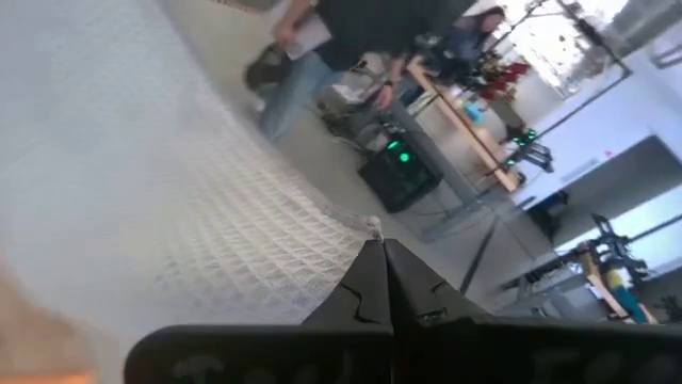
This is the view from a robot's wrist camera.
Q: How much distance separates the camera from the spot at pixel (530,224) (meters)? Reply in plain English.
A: I'd estimate 4.97 m.
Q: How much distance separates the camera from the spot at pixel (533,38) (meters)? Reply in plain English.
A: I'd estimate 3.08 m.
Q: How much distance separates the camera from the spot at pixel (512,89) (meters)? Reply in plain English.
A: I'd estimate 3.20 m.
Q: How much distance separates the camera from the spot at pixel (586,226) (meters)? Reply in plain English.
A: I'd estimate 4.23 m.
